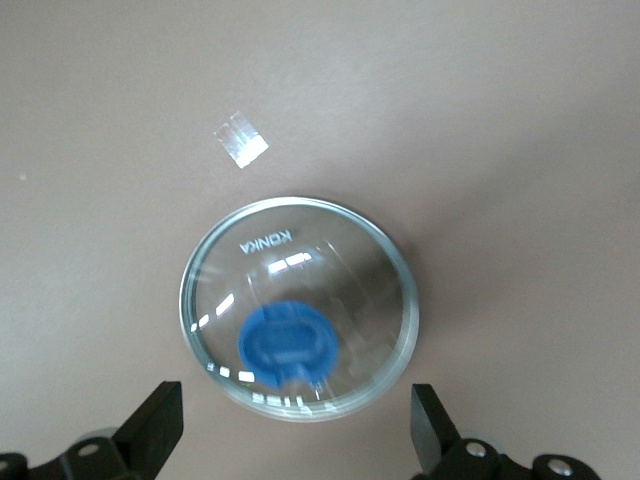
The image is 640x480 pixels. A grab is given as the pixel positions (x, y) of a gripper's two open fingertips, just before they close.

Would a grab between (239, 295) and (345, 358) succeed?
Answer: Yes

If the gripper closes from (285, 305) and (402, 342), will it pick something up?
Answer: No

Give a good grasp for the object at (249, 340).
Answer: [[235, 307], [351, 345]]

